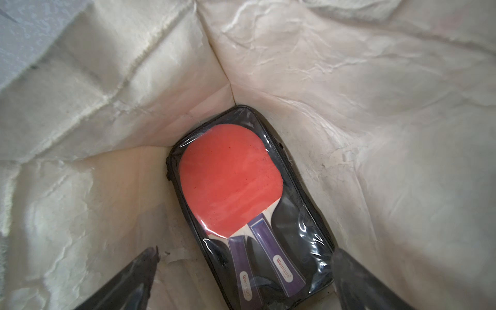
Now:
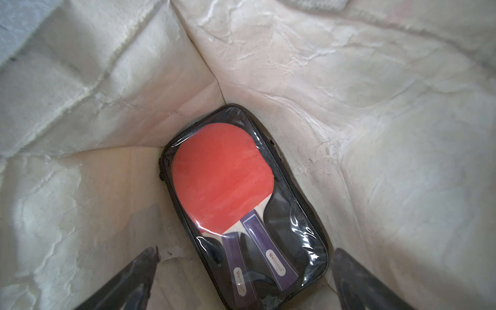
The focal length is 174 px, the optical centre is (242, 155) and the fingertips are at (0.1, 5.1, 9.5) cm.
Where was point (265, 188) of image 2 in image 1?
[273, 192]
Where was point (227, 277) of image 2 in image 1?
[233, 280]
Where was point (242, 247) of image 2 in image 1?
[249, 251]
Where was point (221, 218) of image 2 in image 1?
[228, 220]
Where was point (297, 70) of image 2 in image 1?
[319, 77]
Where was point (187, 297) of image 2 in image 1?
[192, 300]
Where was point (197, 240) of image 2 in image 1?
[203, 242]
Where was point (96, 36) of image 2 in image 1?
[118, 42]
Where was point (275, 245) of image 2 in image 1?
[283, 251]
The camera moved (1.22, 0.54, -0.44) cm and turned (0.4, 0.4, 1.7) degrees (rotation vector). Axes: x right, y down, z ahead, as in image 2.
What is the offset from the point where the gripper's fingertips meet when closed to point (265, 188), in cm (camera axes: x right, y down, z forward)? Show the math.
In image 1: (273, 192)
Lens distortion: small
Without the rotation = (273, 192) rotated by (-0.4, -0.4, -1.7) degrees = (273, 192)
Parallax in x = 273 - 265 = 8 px, too small to triangulate
Depth ≈ 26.6 cm
Right of the camera ≈ 3.5 cm
Down from the camera ≈ 4.7 cm
Offset = (right, down, depth) - fingertips = (3.5, 4.7, 26.6) - (0.1, 5.1, 9.5) = (3.4, -0.4, 17.1) cm
Between the fingers? no
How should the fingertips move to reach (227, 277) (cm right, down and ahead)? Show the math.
In image 1: (233, 280)
Lens distortion: small
Without the rotation = (233, 280) rotated by (-0.4, -0.4, -1.7) degrees = (235, 282)
Parallax in x = 235 - 227 = 8 px, too small to triangulate
Depth ≈ 25.7 cm
Right of the camera ≈ -2.1 cm
Down from the camera ≈ 16.7 cm
Offset = (right, down, depth) - fingertips = (-2.1, 16.7, 25.7) - (0.1, 5.1, 9.5) = (-2.2, 11.6, 16.2) cm
Between the fingers? no
